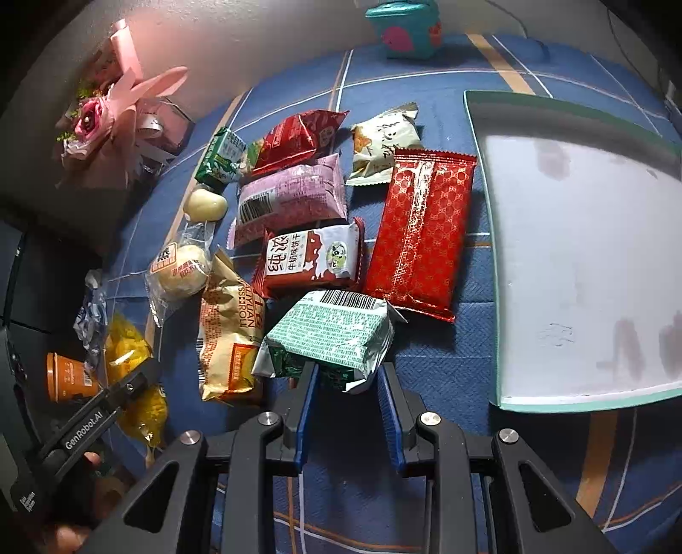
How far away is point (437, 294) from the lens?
0.462 ft

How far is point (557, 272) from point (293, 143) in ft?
0.703

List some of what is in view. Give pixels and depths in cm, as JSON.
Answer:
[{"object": "green packet", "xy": [328, 337], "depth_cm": 12.3}, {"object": "blue cloth", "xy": [426, 375], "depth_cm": 14.1}, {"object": "tray", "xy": [568, 255], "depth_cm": 12.0}]

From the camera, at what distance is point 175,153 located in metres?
0.388

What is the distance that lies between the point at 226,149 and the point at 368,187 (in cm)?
18.8

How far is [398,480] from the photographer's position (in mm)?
128

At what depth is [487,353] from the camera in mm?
131

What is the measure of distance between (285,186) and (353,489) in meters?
0.215

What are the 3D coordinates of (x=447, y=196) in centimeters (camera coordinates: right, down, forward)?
(6.6, -6.6, 14.9)

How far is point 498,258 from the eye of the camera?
14.0cm

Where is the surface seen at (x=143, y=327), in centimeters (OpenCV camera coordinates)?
(-26.8, 3.7, 27.1)

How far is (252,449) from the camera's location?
62 mm

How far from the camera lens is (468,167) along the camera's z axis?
0.147m

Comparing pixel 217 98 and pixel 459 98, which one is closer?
pixel 459 98

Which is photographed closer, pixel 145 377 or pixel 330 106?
pixel 145 377

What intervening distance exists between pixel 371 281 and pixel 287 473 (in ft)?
0.379

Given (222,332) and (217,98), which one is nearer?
(222,332)

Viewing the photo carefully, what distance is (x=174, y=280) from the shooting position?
7.83 inches
